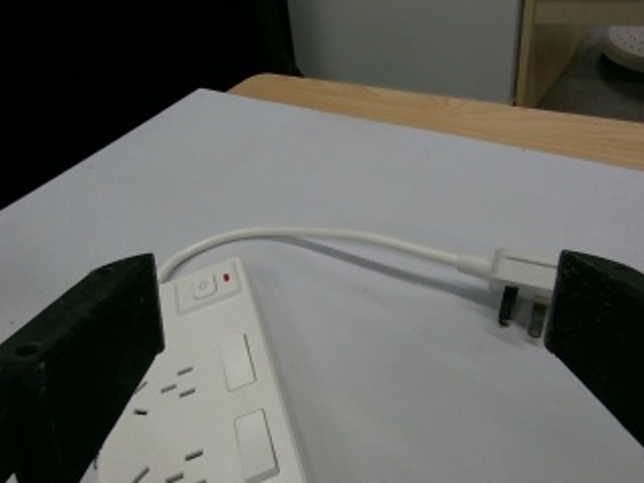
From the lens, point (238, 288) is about 247 millimeters away.
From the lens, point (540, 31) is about 1294 millimeters away.
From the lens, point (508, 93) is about 1356 millimeters away.
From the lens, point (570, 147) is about 353 millimeters away.
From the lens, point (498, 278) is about 213 millimeters away.
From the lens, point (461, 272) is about 237 millimeters away.
